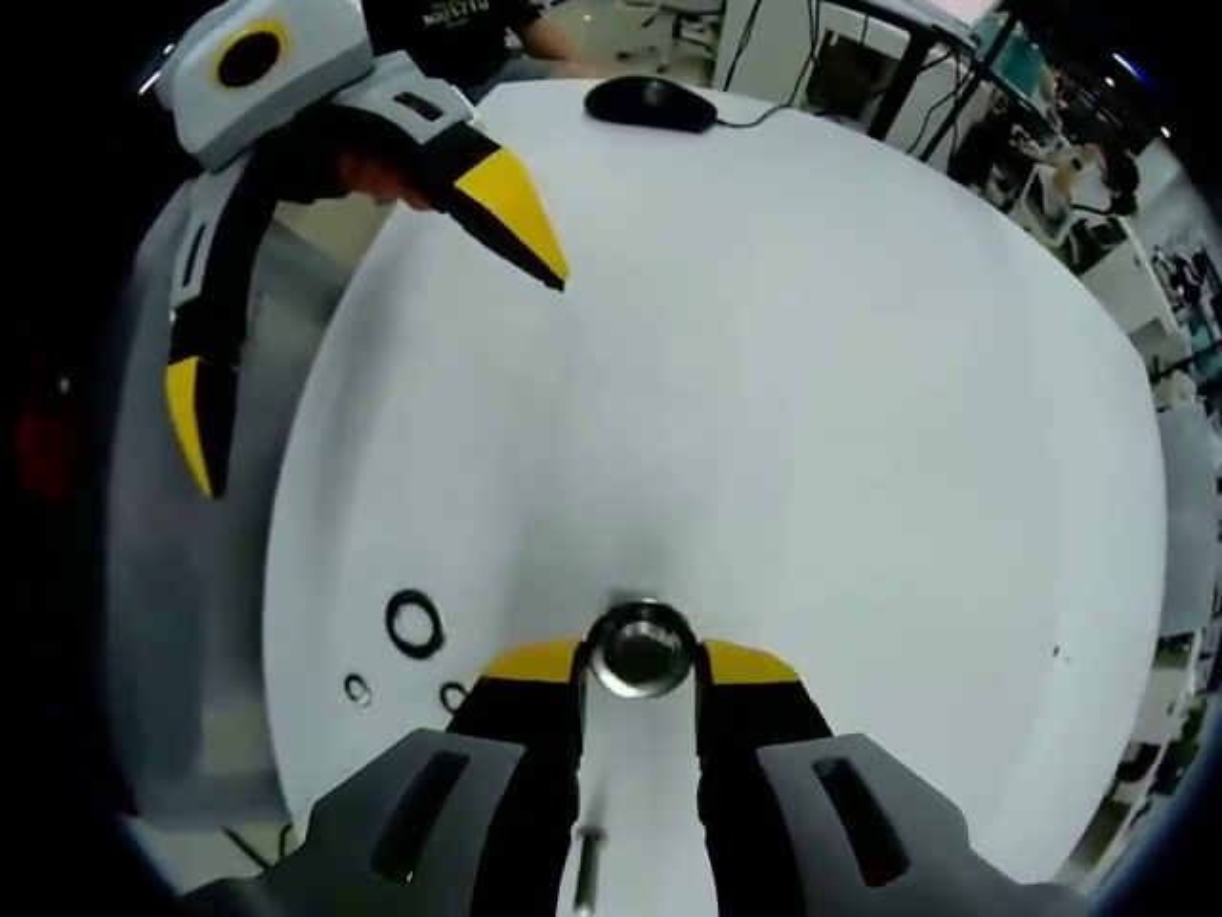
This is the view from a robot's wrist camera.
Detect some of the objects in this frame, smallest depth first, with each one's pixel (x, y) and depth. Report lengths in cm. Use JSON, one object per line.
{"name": "small metal ring", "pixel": [659, 621], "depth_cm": 11.8}
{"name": "small metal ring", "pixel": [356, 688], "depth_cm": 16.0}

